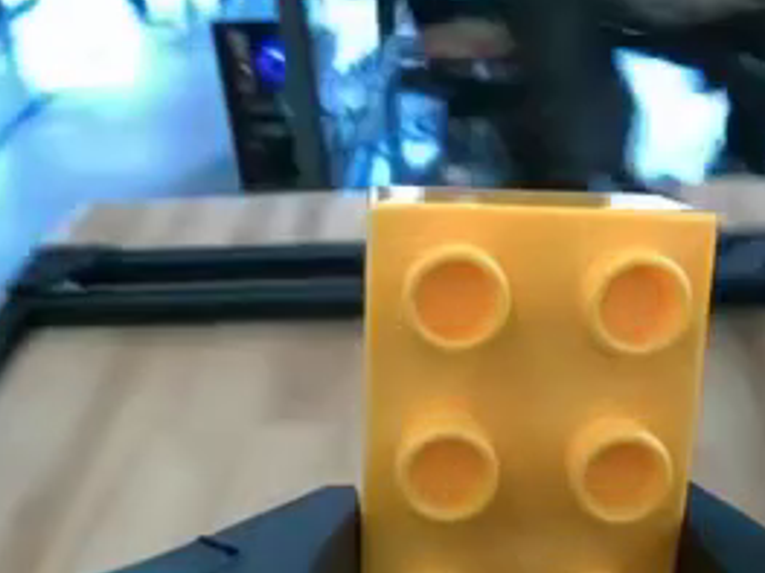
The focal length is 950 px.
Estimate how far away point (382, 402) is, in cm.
9.0
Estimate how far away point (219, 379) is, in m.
0.59
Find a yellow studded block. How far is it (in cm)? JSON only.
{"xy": [539, 289], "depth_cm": 8.8}
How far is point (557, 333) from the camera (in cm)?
8.8
